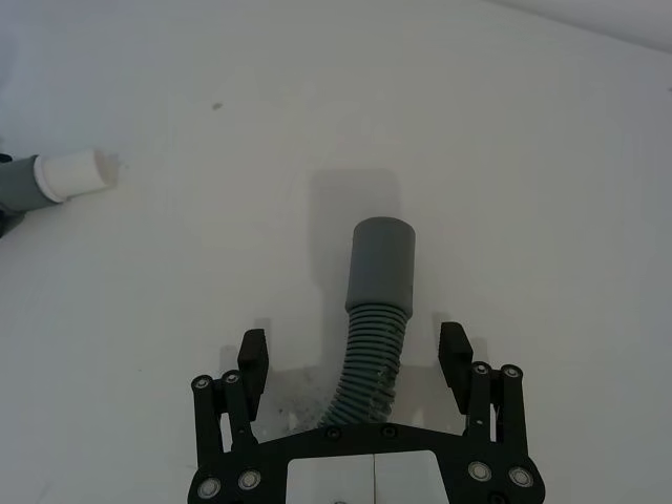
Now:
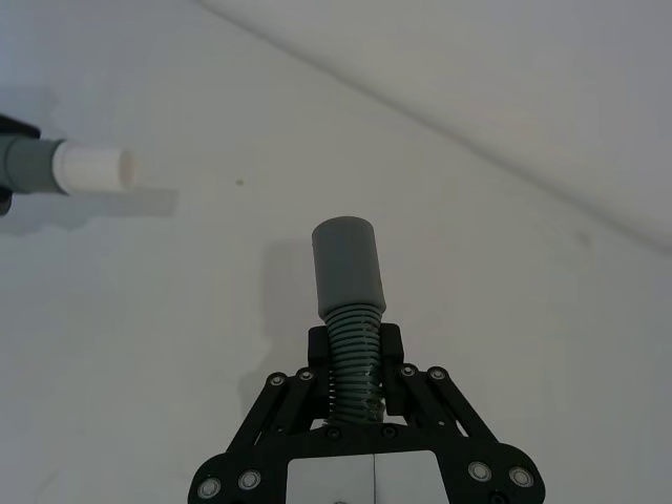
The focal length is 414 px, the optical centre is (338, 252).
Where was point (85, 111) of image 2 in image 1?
[22, 58]
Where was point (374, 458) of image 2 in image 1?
on the gripper
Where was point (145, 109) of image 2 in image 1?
[91, 40]
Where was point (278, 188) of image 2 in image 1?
[264, 103]
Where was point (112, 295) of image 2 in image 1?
[86, 270]
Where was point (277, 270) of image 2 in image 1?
[277, 205]
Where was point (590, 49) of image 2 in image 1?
out of view
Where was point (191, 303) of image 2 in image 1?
[178, 265]
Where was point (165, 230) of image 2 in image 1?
[136, 182]
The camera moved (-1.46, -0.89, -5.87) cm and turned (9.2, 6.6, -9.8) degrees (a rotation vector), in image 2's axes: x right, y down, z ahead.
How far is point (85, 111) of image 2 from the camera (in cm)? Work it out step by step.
Match in image 1: (22, 58)
Lens distortion: small
Corrected for the turn = (22, 58) rotated by (-9.2, -6.6, 9.8) degrees = (1, 65)
Parallax in x = 1 - 85 = -84 px
Pixels from centre = 1 - 338 = -337 px
Depth = (focal length × move right - pixels from centre × move ahead) / parallax = (414 × (-1.46) - (-337) × (-5.87)) / (-84) = (-604.44 - 1978.19) / (-84) = -2582.63 / (-84) = 30.7 cm
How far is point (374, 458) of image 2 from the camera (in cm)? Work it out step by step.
Match in image 1: it moves with the camera, so can't triangulate
Depth by eye ≈ 10.5 cm
